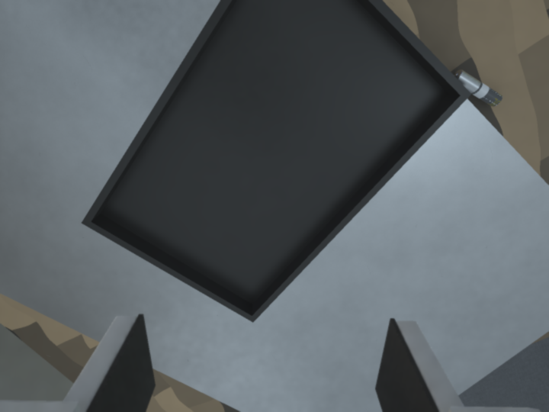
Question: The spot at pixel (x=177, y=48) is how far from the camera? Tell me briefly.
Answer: Roughly 254 millimetres from the viewpoint.

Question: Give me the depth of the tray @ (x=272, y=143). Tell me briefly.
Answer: About 282 millimetres from the camera.

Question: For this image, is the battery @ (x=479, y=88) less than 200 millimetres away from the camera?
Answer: No.

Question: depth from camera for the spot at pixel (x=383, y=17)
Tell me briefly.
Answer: Depth: 234 millimetres.

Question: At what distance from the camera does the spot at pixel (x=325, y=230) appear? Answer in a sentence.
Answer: It's about 311 millimetres away.

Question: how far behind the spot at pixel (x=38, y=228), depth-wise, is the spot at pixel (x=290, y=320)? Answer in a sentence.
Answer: Depth difference is 55 millimetres.

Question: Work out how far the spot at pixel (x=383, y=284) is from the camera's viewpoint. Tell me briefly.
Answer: 349 millimetres.

